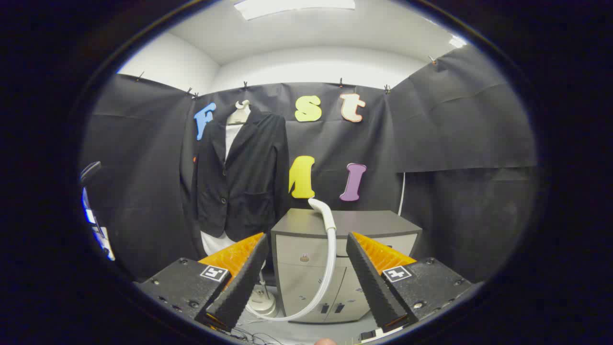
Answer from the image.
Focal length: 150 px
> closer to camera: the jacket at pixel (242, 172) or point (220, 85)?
The jacket at pixel (242, 172)
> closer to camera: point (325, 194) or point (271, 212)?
Point (271, 212)
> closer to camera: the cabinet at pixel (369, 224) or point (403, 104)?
The cabinet at pixel (369, 224)
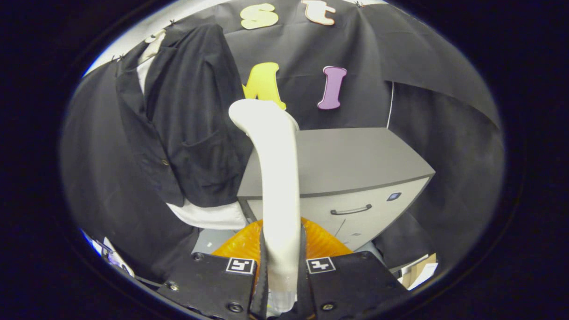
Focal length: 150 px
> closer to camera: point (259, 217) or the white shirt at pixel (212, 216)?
Point (259, 217)
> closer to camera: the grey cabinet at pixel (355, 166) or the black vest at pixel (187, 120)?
The black vest
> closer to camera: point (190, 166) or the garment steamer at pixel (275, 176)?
The garment steamer at pixel (275, 176)
